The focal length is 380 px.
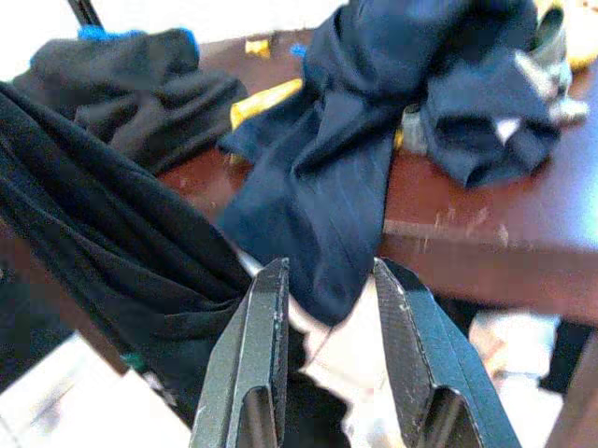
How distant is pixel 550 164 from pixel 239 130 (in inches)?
8.53

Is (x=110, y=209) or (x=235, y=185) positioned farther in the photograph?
(x=235, y=185)

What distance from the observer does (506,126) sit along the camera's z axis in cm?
22.0

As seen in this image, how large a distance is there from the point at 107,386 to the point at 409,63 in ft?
3.57

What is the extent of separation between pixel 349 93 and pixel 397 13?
58mm

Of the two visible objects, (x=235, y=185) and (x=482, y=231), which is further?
(x=235, y=185)

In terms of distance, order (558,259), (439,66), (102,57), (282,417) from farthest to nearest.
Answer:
(102,57) > (439,66) > (558,259) > (282,417)

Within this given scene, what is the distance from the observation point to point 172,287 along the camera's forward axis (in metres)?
0.23

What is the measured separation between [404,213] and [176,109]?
0.24 meters

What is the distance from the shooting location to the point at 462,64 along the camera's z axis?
25.0 cm

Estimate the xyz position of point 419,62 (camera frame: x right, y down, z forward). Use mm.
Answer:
(80, -105, 251)

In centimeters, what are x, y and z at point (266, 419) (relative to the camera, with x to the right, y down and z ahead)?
(-0.6, 3.6, 6.8)

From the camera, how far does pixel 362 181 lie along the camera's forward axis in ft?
0.74

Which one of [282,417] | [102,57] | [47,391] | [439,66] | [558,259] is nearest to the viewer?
[282,417]

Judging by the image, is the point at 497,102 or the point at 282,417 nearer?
the point at 282,417

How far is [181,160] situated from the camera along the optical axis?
352 millimetres

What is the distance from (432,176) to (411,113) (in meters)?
0.05

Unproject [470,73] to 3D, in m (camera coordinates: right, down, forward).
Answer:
(0.110, -0.094, 0.243)

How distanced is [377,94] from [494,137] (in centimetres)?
8.0

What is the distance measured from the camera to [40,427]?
0.95 metres

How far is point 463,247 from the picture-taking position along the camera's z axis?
204 millimetres

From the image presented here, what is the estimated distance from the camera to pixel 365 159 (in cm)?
23.8

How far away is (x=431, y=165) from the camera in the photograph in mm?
246
